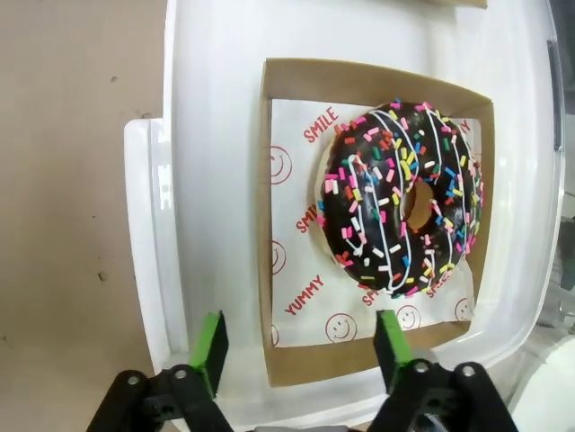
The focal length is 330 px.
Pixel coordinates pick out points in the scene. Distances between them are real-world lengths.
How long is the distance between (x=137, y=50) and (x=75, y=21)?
0.043m

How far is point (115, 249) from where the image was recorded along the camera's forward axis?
5.58 inches

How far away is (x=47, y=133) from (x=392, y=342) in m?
0.176

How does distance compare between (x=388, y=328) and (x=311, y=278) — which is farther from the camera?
(x=311, y=278)

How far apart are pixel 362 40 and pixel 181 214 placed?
13.5 cm

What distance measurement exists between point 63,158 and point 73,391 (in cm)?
13.9

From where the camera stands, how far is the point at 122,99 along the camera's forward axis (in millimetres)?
128

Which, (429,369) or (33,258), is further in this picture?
(33,258)

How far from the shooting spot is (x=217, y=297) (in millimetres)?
163

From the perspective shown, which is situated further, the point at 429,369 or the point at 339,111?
the point at 339,111

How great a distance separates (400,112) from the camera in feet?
0.454

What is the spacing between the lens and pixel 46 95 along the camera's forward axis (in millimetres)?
120

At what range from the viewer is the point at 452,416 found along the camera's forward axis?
0.268 feet

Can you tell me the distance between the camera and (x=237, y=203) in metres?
0.156

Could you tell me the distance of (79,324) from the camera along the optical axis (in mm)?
146

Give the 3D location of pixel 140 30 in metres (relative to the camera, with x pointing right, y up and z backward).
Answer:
(-0.065, 0.089, -0.121)

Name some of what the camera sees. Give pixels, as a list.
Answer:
- brown cardboard holder (287, 81)
- donut (400, 199)

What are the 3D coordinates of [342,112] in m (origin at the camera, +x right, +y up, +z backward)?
(0.031, 0.058, -0.158)
